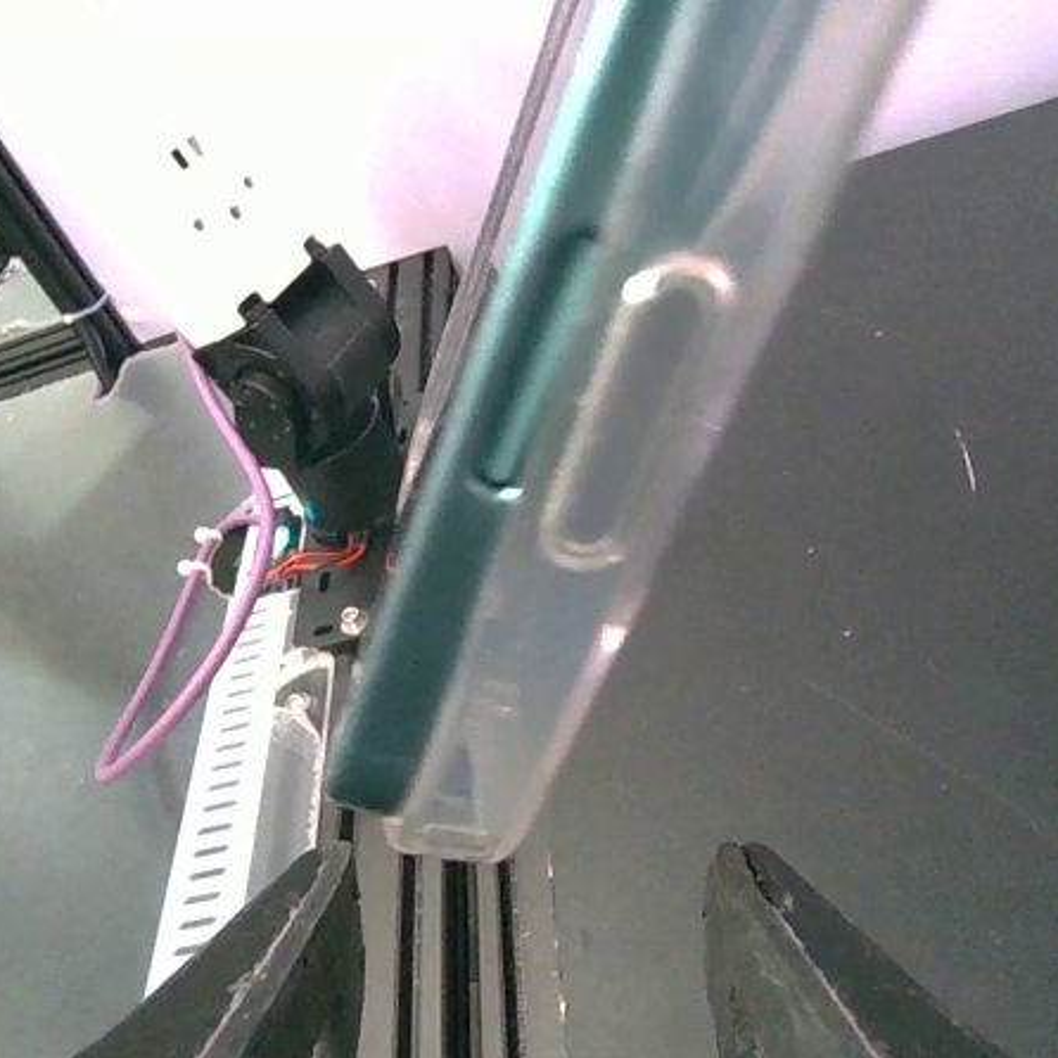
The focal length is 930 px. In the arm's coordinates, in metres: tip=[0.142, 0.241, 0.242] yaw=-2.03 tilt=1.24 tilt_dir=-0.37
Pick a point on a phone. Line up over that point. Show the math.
Phone: pixel (710, 119)
Spot straight below the gripper: (534, 895)
Gap right in the picture ≈ 0.027 m
Gap up in the picture ≈ 0.002 m
Picture right, in the arm's axes = (cos(yaw), sin(yaw)) = (cos(-2.03), sin(-2.03)) = (-0.443, -0.896)
Picture up, in the arm's axes = (-sin(yaw), cos(yaw)) = (0.896, -0.443)
Move = gap right · picture right + gap up · picture up = 0.027 · (-0.443, -0.896) + 0.002 · (0.896, -0.443) = (-0.010, -0.025) m
New position = tip + move = (0.142, 0.241) + (-0.010, -0.025) = (0.132, 0.216) m
Length of the move = √((-0.010)² + (-0.025)²) = 0.027 m
Lined up before moving (within 0.02 m)? 0.027 ≥ 0.02, so no
